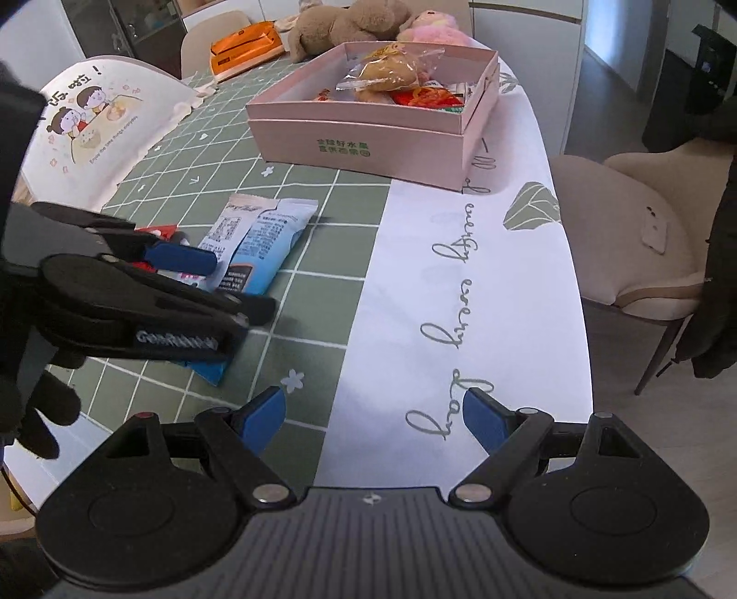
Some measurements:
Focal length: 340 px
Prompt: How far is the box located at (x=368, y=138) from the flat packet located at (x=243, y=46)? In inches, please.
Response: 20.8

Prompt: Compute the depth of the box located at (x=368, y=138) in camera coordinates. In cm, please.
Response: 24.1

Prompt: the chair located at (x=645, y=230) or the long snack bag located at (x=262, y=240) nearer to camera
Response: long snack bag

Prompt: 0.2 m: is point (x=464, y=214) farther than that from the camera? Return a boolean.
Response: True

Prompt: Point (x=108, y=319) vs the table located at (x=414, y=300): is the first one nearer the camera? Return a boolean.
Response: True

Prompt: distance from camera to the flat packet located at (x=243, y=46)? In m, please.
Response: 0.496

